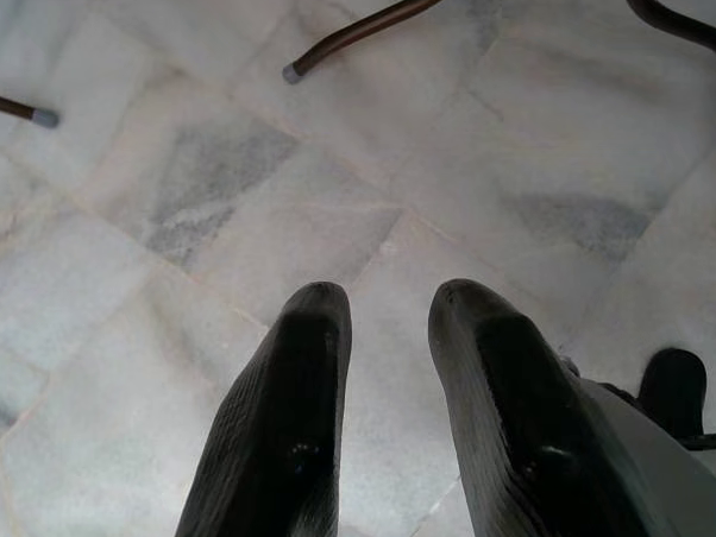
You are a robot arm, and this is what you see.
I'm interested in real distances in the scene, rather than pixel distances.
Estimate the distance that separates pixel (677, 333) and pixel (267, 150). around 58.9 cm
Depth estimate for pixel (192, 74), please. around 70.7 cm
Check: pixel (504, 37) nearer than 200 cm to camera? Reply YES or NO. YES
